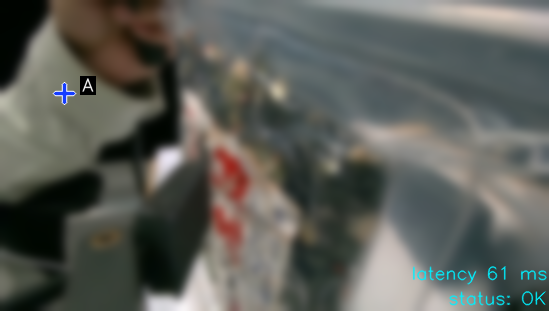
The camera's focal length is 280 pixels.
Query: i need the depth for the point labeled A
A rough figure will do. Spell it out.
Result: ten inches
